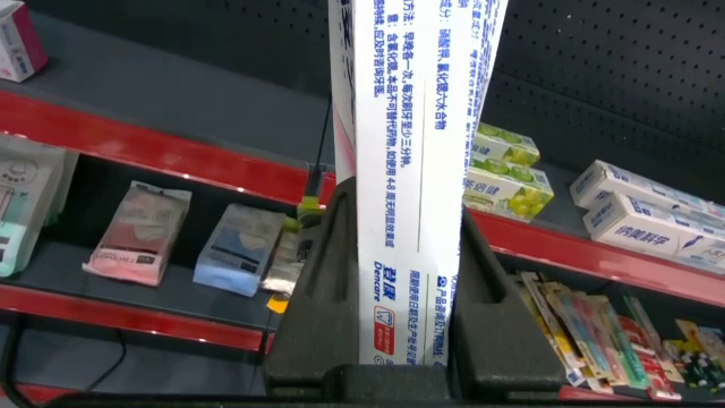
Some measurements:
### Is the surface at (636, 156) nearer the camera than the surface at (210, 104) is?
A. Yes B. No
B. No

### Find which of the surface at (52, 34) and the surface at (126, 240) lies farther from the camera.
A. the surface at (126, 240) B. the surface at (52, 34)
A. the surface at (126, 240)

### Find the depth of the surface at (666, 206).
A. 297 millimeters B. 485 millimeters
B. 485 millimeters

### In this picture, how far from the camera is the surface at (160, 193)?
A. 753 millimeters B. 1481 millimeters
A. 753 millimeters

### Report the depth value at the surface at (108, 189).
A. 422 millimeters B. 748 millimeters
B. 748 millimeters

